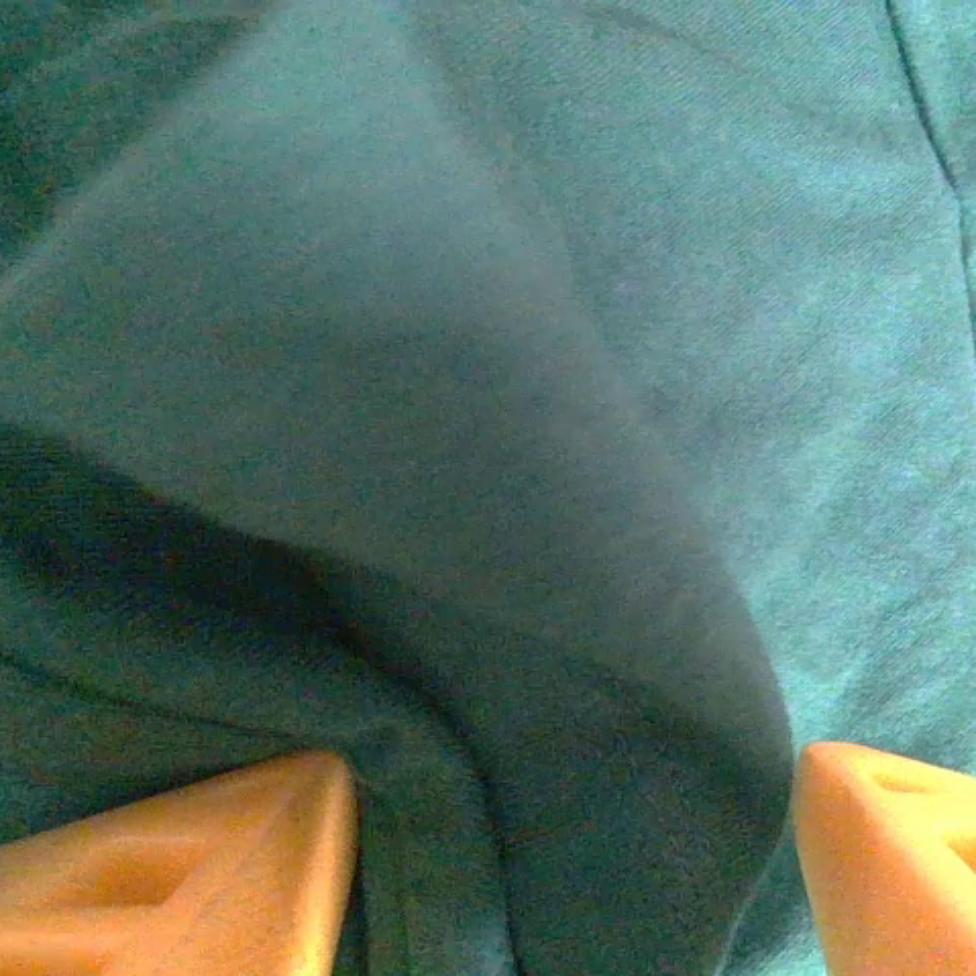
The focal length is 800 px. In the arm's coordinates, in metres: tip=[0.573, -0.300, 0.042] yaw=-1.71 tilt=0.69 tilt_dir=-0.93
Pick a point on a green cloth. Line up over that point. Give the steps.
Green cloth: pixel (536, 406)
Going straight down, the gripper lands at: (574, 780)
Offset right in the picture ≈ -0.006 m
Offset up in the picture ≈ 0.044 m
Picture right, in the arm's axes = (cos(yaw), sin(yaw)) = (cos(-1.71), sin(-1.71)) = (-0.139, -0.990)
Picture up, in the arm's axes = (-sin(yaw), cos(yaw)) = (0.990, -0.139)
Move = offset right × picture right + offset up × picture up = -0.006 × (-0.139, -0.990) + 0.044 × (0.990, -0.139) = (0.044, 0.000) m
New position = tip + move = (0.573, -0.300) + (0.044, 0.000) = (0.617, -0.300) m
Distance to move = √(0.044² + 0.000²) = 0.044 m
Lined up before the move (within 0.02 m)? 0.044 ≥ 0.02, so no
